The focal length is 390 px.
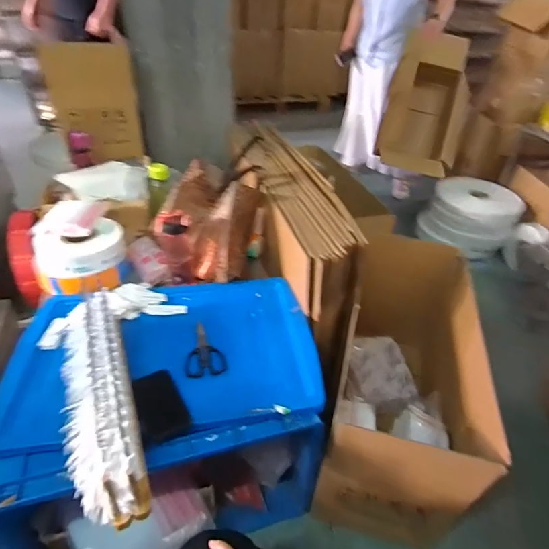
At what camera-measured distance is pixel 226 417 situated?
0.74m

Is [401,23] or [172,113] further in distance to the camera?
[401,23]

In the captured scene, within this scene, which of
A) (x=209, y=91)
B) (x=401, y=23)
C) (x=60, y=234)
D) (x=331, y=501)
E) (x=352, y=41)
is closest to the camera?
(x=331, y=501)

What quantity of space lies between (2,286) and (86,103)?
0.76m

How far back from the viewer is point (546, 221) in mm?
1878

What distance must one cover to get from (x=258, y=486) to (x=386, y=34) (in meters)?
2.42

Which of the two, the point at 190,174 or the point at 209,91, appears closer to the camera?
the point at 190,174

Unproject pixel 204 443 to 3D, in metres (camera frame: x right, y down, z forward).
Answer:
(-0.133, 0.324, 0.720)

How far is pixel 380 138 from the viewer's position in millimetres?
1955

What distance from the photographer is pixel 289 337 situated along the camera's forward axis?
2.942ft

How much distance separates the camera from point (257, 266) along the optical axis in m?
1.21

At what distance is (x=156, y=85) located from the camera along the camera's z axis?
1.67m

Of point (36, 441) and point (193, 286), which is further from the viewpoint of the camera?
point (193, 286)

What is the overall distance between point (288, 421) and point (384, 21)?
2349mm

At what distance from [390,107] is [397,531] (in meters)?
1.76

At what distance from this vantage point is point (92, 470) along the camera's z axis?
556 millimetres

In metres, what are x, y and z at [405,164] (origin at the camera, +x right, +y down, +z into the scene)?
(0.635, -0.524, 1.881)

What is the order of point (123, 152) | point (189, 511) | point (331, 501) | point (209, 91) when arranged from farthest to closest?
point (209, 91)
point (123, 152)
point (331, 501)
point (189, 511)

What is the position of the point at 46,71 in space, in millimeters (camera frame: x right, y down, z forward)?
(-799, -708, 1419)

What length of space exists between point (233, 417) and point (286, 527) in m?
0.48

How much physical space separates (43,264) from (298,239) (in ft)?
2.17

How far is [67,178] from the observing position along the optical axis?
1201mm

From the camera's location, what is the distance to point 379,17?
2270 millimetres
